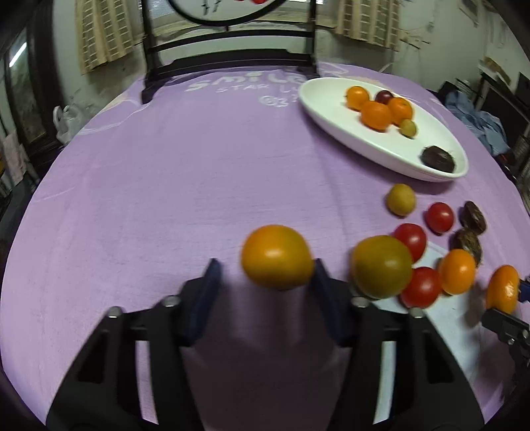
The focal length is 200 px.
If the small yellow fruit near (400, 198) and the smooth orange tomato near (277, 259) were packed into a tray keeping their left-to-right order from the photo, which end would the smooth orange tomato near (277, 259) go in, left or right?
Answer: left
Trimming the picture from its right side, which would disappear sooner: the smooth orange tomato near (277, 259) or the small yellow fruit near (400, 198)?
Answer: the small yellow fruit
